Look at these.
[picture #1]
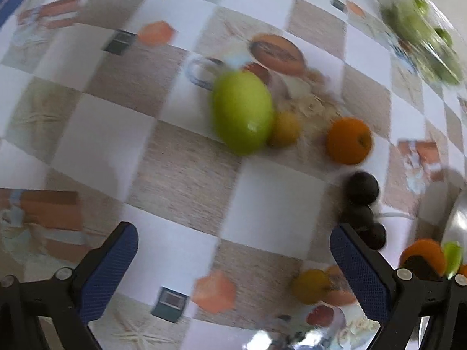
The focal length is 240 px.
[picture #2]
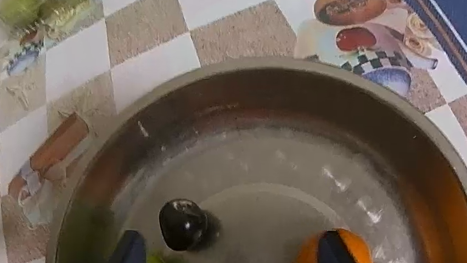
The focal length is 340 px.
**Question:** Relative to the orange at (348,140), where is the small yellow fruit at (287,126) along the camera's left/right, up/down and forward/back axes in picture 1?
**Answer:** Left by 1.8 in, up by 0.3 in, forward by 0.0 in.

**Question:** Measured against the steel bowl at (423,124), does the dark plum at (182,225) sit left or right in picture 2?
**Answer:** Left.

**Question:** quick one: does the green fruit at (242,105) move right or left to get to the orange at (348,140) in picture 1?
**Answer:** Right.

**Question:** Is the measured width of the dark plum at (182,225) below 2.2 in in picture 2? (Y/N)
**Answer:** Y.

